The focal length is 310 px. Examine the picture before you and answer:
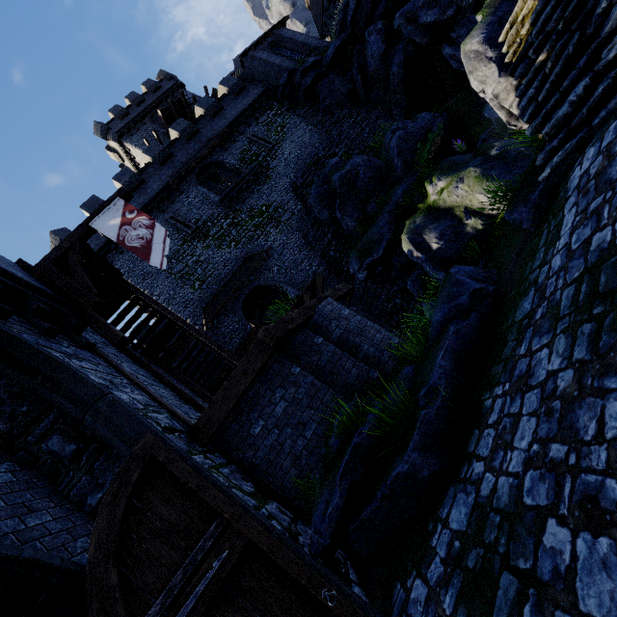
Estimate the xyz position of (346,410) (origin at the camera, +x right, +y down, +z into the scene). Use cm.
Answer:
(71, 190, 576)

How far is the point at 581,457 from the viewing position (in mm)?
2289

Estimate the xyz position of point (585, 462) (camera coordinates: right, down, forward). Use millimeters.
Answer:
(2013, 1117, 2240)

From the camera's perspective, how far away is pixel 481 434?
381 cm

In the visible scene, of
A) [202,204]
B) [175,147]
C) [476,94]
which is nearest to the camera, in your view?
[476,94]

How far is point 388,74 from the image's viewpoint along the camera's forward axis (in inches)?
872

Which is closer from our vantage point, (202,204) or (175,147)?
(202,204)

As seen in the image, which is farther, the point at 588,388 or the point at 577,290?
the point at 577,290

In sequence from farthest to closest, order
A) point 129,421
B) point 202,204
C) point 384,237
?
1. point 202,204
2. point 384,237
3. point 129,421

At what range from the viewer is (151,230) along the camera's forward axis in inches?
322

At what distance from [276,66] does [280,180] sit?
13.3 m

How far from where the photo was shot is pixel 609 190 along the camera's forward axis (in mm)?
3314

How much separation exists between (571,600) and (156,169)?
27495 mm

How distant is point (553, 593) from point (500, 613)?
0.55 m

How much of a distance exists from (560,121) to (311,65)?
85.9ft

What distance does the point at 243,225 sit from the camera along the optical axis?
21062 millimetres

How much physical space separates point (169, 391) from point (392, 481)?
6524mm

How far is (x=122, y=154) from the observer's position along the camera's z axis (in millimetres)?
34688

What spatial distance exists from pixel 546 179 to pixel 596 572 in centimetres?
546

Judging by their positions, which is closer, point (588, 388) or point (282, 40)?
point (588, 388)

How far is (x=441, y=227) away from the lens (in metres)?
11.0

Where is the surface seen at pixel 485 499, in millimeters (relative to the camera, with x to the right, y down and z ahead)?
(1803, 1951, 3145)

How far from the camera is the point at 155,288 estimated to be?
1947 cm
